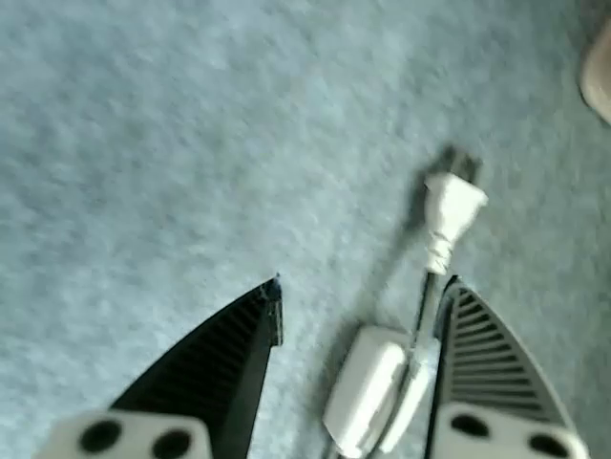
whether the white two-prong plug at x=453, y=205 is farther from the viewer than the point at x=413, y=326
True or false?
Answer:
False.
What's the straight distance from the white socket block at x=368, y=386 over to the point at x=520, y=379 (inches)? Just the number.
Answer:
3.6
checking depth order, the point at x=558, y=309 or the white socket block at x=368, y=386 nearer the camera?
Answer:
white socket block at x=368, y=386
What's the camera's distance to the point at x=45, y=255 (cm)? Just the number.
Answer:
13.4
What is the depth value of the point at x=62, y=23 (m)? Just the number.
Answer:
0.124
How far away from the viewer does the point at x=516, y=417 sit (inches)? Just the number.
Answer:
2.9
